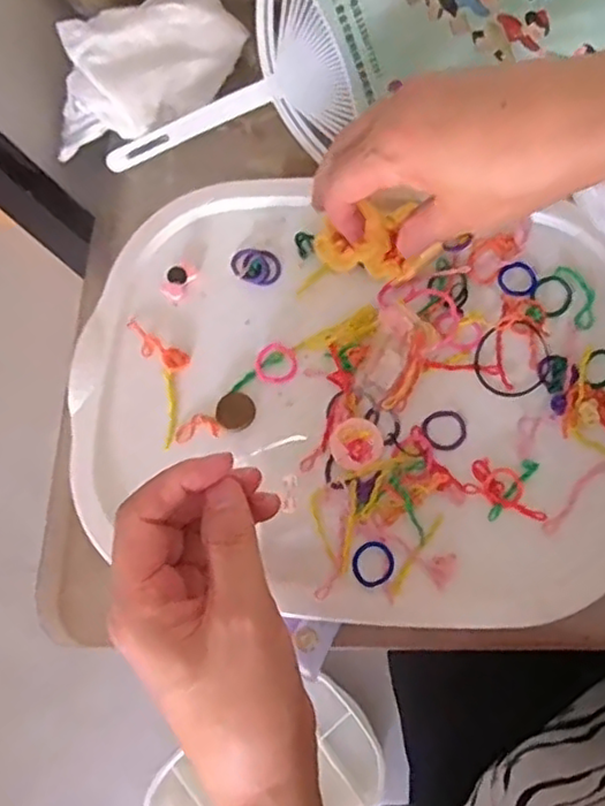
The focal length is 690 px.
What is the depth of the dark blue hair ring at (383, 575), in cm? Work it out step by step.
Edge pixels: (373, 540), (373, 588)
Real span: about 2.4 cm
Span in the image = 588 - 540 = 48 px
Depth = focal length * real span / span in the image = 690 * 2.4 / 48 = 34.5 cm
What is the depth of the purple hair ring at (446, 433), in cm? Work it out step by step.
Edge pixels: (421, 429), (466, 429)
Real span: about 2.4 cm
Span in the image = 466 - 421 = 45 px
Depth = focal length * real span / span in the image = 690 * 2.4 / 45 = 36.8 cm
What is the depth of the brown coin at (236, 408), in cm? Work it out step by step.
Edge pixels: (215, 410), (256, 410)
Real span: about 2.2 cm
Span in the image = 256 - 215 = 41 px
Depth = focal length * real span / span in the image = 690 * 2.2 / 41 = 37.0 cm
